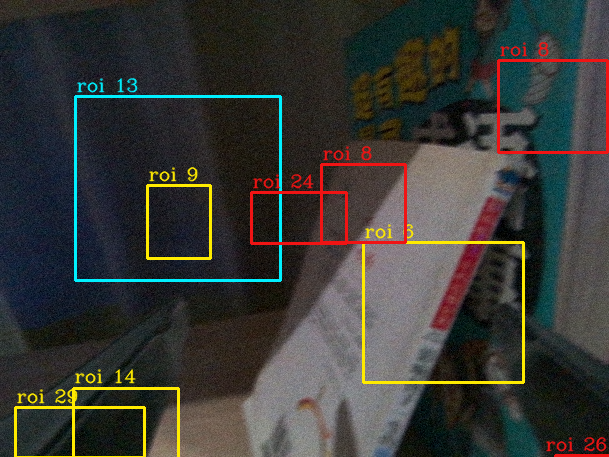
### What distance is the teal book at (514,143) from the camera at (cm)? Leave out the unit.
12.6

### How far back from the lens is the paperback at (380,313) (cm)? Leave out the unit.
15.6

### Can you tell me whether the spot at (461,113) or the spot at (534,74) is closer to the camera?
spot at (534,74)

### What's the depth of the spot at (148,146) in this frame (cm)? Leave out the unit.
45.1

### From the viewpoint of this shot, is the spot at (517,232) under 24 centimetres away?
yes

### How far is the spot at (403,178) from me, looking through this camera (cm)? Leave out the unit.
16.8

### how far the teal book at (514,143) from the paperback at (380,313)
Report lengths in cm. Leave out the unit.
8.0

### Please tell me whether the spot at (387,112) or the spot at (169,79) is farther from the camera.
spot at (169,79)

